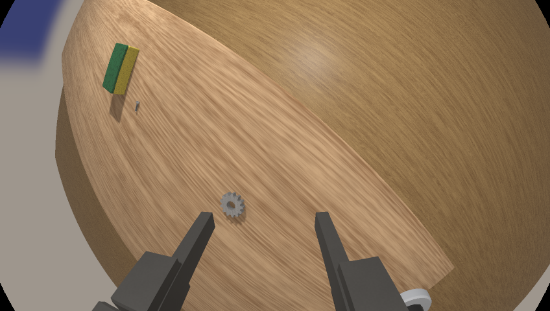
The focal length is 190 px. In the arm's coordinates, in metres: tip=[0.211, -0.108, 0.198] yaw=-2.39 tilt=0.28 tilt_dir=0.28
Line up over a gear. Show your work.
Gear: at (235, 201)
Going straight down, the gripper lands at: (293, 178)
Gap right in the image ≈ -0.072 m
Gap up in the image ≈ -0.032 m
Image right, in the arm's axes = (cos(yaw), sin(yaw)) = (cos(-2.39), sin(-2.39)) = (-0.731, -0.683)
Image up, in the arm's axes = (-sin(yaw), cos(yaw)) = (0.683, -0.731)
Move = gap right * image right + gap up * image up = -0.072 * (-0.731, -0.683) + (-0.032) * (0.683, -0.731) = (0.031, 0.073) m
New position = tip + move = (0.211, -0.108) + (0.031, 0.073) = (0.242, -0.035) m
Distance to move = sqrt(0.031^2 + 0.073^2) = 0.079 m
Lined up before moving (within 0.02 m)? 0.079 >= 0.02, so no
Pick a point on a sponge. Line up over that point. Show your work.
Sponge: at (120, 69)
Going straight down, the gripper lands at: (293, 178)
Gap right in the image ≈ -0.315 m
Gap up in the image ≈ 0.190 m
Image right, in the arm's axes = (cos(yaw), sin(yaw)) = (cos(-2.39), sin(-2.39)) = (-0.731, -0.683)
Image up, in the arm's axes = (-sin(yaw), cos(yaw)) = (0.683, -0.731)
Move = gap right * image right + gap up * image up = -0.315 * (-0.731, -0.683) + 0.190 * (0.683, -0.731) = (0.360, 0.076) m
New position = tip + move = (0.211, -0.108) + (0.360, 0.076) = (0.571, -0.032) m
Distance to move = sqrt(0.360^2 + 0.076^2) = 0.368 m
Lined up before moving (within 0.02 m)? 0.368 >= 0.02, so no
